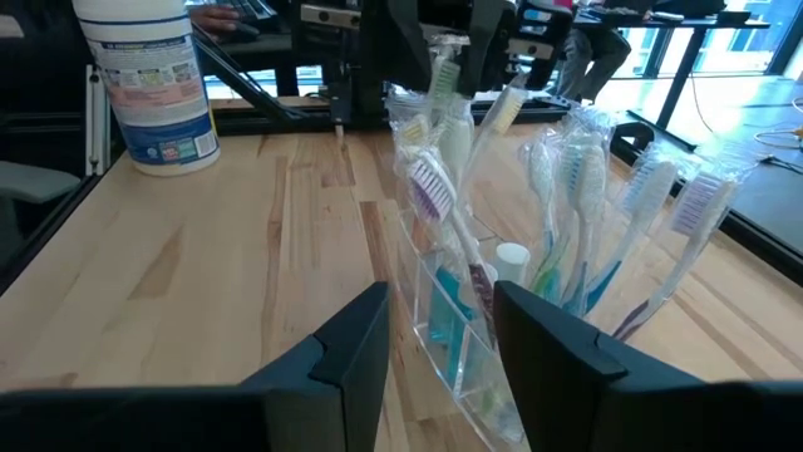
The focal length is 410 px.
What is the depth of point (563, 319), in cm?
8.0
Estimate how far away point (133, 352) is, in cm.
29.9
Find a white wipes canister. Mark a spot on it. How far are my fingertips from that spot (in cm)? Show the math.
Where the fingertips would meet: pixel (448, 294), depth ≈ 10.9 cm
White wipes canister: pixel (148, 80), depth ≈ 44.7 cm
Ahead = object depth - fingertip depth = 44.7 - 10.9 = 33.8 cm
Right of the fingertips ≈ -30.1 cm
Down from the fingertips ≈ -17.9 cm
Distance = √(ahead² + right² + down²) = √(33.8² + (-30.1)² + (-17.9)²) = 48.7 cm
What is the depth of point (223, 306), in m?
0.340
